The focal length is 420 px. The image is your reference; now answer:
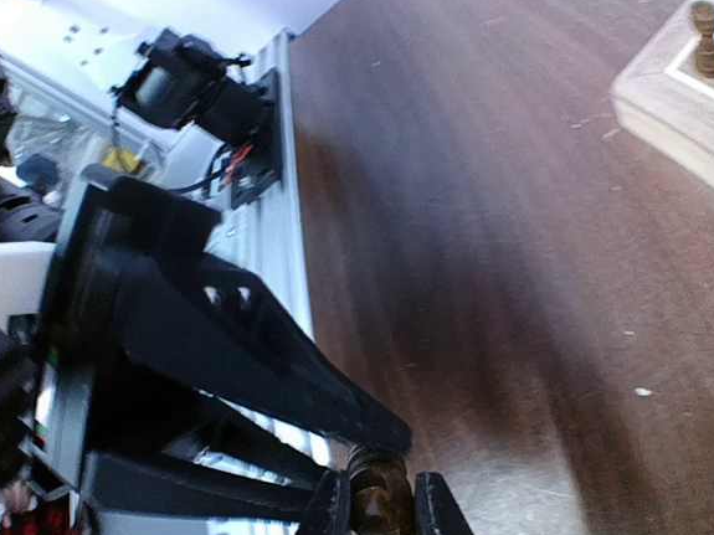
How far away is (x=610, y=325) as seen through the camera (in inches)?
5.67

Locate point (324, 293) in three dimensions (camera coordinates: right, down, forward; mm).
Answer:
(-20, 16, 261)

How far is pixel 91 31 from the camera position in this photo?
0.858ft

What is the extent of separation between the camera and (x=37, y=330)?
92 millimetres

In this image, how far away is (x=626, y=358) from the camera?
0.135 metres

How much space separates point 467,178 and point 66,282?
0.636 ft

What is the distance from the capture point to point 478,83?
0.240 m

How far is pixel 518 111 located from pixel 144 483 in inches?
9.34

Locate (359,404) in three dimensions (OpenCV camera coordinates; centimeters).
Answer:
(0.0, 3.7, 11.0)

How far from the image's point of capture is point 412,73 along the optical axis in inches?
11.34

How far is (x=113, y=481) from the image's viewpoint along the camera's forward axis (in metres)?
0.087

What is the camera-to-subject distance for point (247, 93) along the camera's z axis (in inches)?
15.05

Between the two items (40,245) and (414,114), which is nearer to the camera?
(40,245)

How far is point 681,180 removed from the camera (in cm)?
13.9

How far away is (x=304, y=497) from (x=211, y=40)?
617 mm

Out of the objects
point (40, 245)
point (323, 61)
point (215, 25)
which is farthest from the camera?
point (215, 25)

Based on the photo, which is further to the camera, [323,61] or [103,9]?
[323,61]

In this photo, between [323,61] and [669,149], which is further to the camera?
[323,61]

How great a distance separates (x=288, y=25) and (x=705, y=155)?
552 millimetres

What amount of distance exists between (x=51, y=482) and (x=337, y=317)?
0.178 meters

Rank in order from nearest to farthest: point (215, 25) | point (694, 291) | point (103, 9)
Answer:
point (694, 291) < point (103, 9) < point (215, 25)

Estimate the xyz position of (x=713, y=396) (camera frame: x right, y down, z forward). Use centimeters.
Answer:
(12.6, 4.6, 10.7)

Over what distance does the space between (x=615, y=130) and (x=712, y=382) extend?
0.403ft
